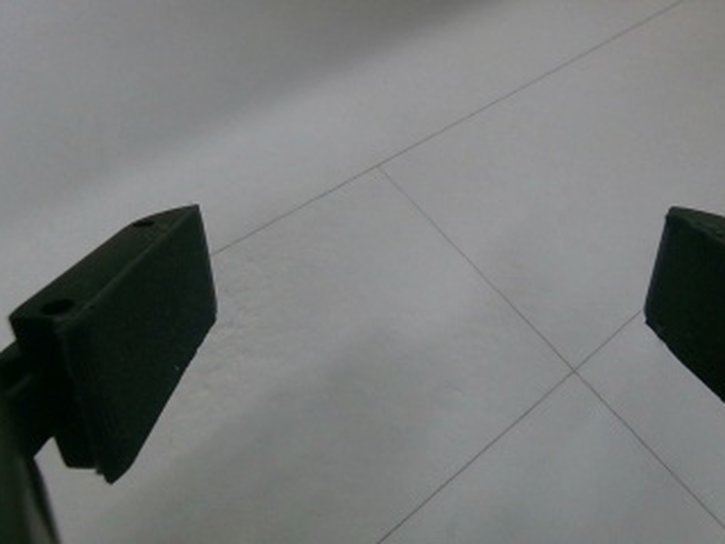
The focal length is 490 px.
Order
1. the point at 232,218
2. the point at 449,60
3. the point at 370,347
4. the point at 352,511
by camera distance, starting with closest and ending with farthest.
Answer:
the point at 352,511
the point at 370,347
the point at 232,218
the point at 449,60

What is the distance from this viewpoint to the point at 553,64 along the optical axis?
7.89 inches

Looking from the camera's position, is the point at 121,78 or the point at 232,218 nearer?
the point at 232,218

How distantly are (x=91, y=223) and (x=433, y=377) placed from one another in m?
0.11

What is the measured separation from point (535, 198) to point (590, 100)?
5.9 cm

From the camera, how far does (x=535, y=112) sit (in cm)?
18.6

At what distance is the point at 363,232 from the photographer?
157 millimetres

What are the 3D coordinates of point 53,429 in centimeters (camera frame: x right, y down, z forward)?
(-4.0, 2.1, 6.7)

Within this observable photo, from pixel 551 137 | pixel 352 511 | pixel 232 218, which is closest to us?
pixel 352 511

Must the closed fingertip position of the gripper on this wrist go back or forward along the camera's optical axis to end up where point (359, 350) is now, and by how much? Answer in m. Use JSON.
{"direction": "forward", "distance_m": 0.030}

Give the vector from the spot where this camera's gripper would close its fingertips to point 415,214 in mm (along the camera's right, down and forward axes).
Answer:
(5, -14, 53)

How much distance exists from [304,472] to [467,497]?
0.04 metres

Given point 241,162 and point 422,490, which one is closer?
point 422,490

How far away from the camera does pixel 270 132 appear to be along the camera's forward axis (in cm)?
17.8

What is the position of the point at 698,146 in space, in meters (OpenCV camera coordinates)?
(0.129, -0.048, 0.178)

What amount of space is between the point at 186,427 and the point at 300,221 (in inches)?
2.69

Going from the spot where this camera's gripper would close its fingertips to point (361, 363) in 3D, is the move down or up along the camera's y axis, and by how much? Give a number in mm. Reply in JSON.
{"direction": "down", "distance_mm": 30}

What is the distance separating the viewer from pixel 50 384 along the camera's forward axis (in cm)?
6.5

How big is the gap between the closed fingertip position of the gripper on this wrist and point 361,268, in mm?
45

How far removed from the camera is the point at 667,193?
0.545 feet

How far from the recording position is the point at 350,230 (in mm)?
157

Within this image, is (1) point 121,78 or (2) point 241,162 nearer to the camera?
(2) point 241,162

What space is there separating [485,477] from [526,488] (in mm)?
10

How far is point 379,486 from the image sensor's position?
11.9 centimetres

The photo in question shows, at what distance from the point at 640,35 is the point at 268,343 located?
210mm

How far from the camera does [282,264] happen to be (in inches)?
5.92

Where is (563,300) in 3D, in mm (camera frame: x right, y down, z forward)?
(61, 9, 145)
